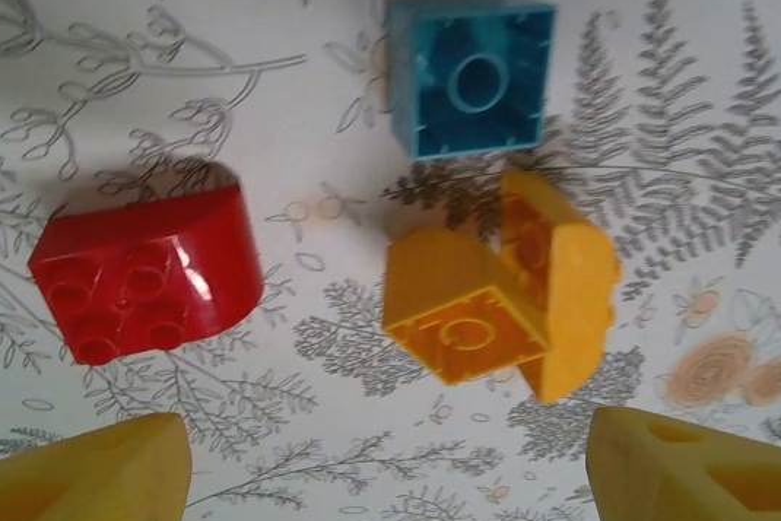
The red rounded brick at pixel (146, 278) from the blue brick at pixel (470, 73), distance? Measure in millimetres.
87 mm
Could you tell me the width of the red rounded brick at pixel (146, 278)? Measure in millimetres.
49 mm
